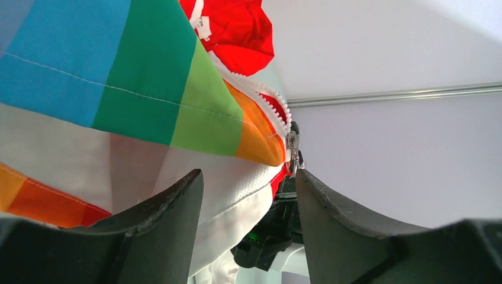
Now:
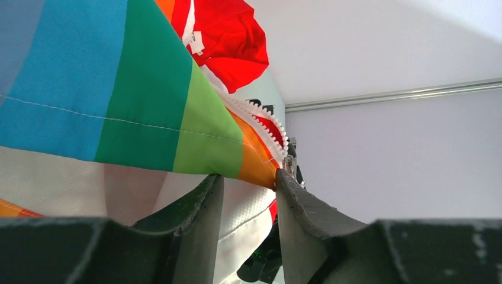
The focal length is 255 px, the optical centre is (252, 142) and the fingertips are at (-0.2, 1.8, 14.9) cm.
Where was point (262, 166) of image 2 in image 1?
[263, 143]
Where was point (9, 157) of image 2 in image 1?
[14, 123]
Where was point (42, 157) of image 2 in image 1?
[48, 127]
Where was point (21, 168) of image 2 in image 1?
[26, 137]
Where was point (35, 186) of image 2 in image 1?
[40, 155]
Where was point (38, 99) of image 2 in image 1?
[38, 59]
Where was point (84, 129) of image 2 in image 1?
[84, 95]
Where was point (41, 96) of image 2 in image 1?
[41, 56]
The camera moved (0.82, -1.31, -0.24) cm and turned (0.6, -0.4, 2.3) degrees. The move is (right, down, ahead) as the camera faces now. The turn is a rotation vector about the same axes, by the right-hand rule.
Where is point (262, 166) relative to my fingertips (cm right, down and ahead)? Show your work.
Match in image 1: (263, 143)
Lens distortion: small
Corrected for the turn = (263, 143) rotated by (-0.6, 0.4, -2.3) degrees = (265, 145)
Parallax in y = 145 − 166 = -21 px
Pixels from centre = 145 − 142 = 3 px
Depth = (focal length × move down − pixels from centre × move ahead) ÷ parallax = (255 × (-1.31) − 3 × (-0.24)) ÷ (-21) = (-334.05 − (-0.72)) ÷ (-21) = -333.33 ÷ (-21) = 15.9 cm
Right of the camera = (x − centre x) × depth ÷ focal length = (262 − 252) × 15.9 ÷ 255 = 0.6 cm
Down from the camera = (y − centre y) × depth ÷ focal length = (166 − 142) × 15.9 ÷ 255 = 1.5 cm
From the fingertips = (right, down, depth) − fingertips = (0.6, 1.5, 15.9) − (-0.2, 1.8, 14.9) = (0.8, -0.3, 1.0) cm
Is that point where the fingertips would close? maybe
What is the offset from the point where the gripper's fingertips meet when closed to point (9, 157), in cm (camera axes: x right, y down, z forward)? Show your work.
Match in image 1: (14, 123)
Lens distortion: small
Corrected for the turn = (14, 123) rotated by (-0.6, 0.4, -2.3) degrees = (17, 135)
Parallax in y = 135 − 157 = -22 px
Pixels from centre = 135 − 142 = -7 px
Depth = (focal length × move down − pixels from centre × move ahead) ÷ parallax = (255 × (-1.31) − (-7) × (-0.24)) ÷ (-22) = (-334.05 − 1.68) ÷ (-22) = -335.73 ÷ (-22) = 15.3 cm
Right of the camera ≈ -14.8 cm
Down from the camera ≈ 0.9 cm
From the fingertips = (right, down, depth) − fingertips = (-14.8, 0.9, 15.3) − (-0.2, 1.8, 14.9) = (-14.6, -0.9, 0.4) cm
Is that point where the fingertips would close? no
